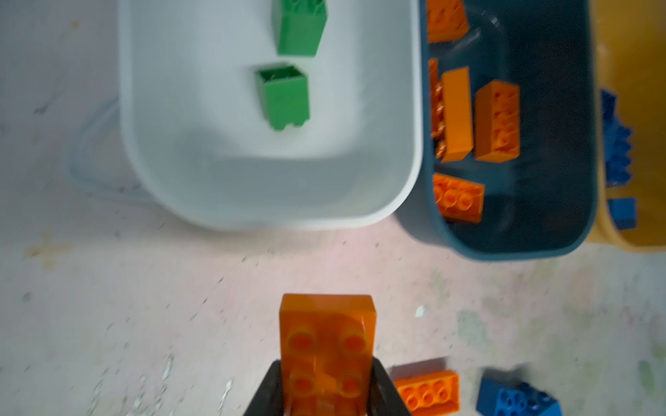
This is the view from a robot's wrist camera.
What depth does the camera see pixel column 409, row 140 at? 16.2 cm
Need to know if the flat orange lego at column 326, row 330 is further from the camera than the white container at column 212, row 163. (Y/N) N
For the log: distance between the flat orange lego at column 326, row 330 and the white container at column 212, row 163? 15.6 cm
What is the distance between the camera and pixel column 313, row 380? 7.4 cm
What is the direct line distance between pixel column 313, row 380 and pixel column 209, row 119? 18.1 cm
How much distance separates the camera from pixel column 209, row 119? 18.4 cm
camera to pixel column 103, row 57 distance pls 17.1 cm
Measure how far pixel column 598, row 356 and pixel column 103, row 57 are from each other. 56.7 cm
